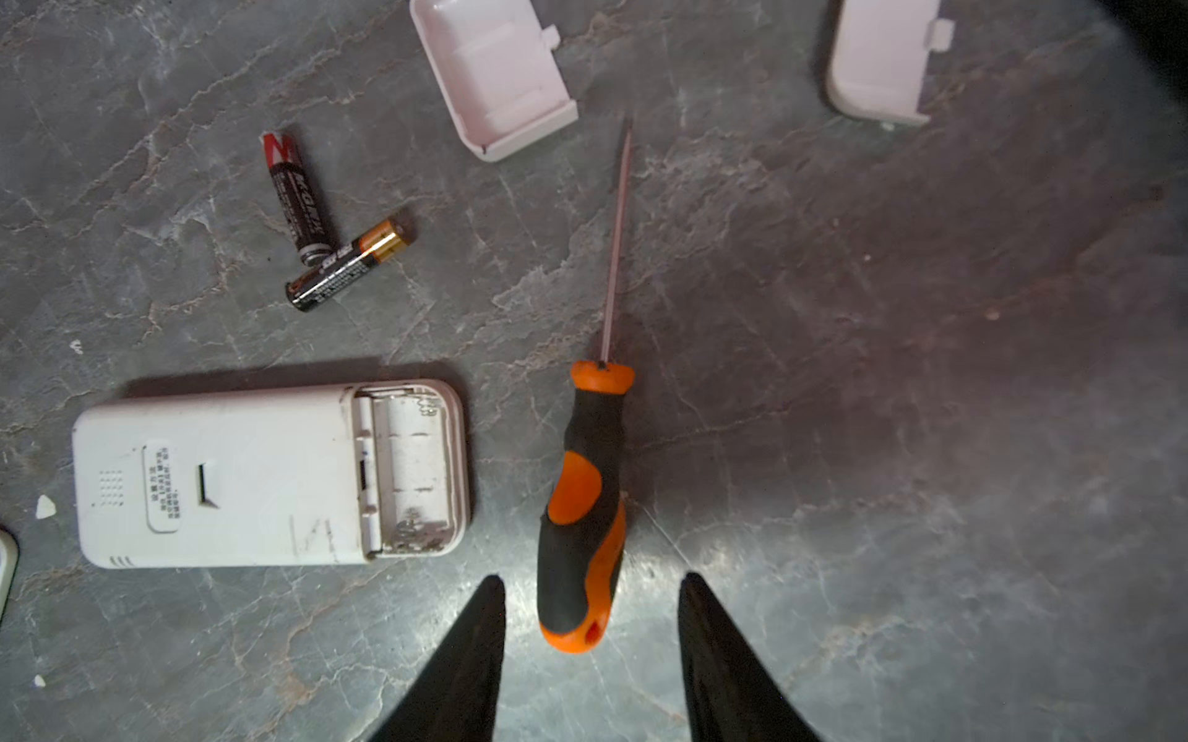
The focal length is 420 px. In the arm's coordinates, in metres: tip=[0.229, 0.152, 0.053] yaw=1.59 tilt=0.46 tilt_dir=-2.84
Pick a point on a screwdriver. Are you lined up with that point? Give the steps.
Screwdriver: pixel (588, 489)
Spot straight below the gripper: (593, 552)
Error right in the picture ≈ -0.002 m
Error up in the picture ≈ 0.015 m
Picture right, in the arm's axes = (cos(yaw), sin(yaw)) = (cos(1.59), sin(1.59)) = (-0.019, 1.000)
Picture up, in the arm's axes = (-sin(yaw), cos(yaw)) = (-1.000, -0.019)
Move = error right × picture right + error up × picture up = -0.002 × (-0.019, 1.000) + 0.015 × (-1.000, -0.019) = (-0.015, -0.002) m
Target = tip + move = (0.229, 0.152) + (-0.015, -0.002) = (0.214, 0.150) m
Distance to move = √((-0.015)² + (-0.002)²) = 0.015 m
Lined up (within 0.02 m)? 0.015 < 0.02, so yes
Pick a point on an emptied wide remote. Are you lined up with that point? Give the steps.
Emptied wide remote: pixel (245, 475)
Spot straight below the gripper: (593, 552)
Error right in the picture ≈ -0.112 m
Error up in the picture ≈ 0.015 m
Picture right, in the arm's axes = (cos(yaw), sin(yaw)) = (cos(1.59), sin(1.59)) = (-0.019, 1.000)
Picture up, in the arm's axes = (-sin(yaw), cos(yaw)) = (-1.000, -0.019)
Move = error right × picture right + error up × picture up = -0.112 × (-0.019, 1.000) + 0.015 × (-1.000, -0.019) = (-0.013, -0.112) m
Target = tip + move = (0.229, 0.152) + (-0.013, -0.112) = (0.216, 0.040) m
Distance to move = √((-0.013)² + (-0.112)²) = 0.113 m
Lined up (within 0.02 m)? 0.113 ≥ 0.02, so no
